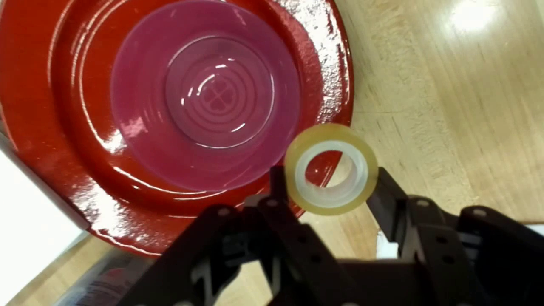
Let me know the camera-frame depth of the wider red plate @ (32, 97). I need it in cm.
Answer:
23.5 cm
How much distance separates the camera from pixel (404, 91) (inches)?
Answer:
9.1 in
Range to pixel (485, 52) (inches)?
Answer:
8.8 in
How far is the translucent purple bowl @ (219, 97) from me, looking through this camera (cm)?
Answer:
23.6 cm
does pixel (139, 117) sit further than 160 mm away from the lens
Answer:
yes
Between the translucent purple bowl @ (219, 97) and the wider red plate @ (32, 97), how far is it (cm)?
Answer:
14.1 cm
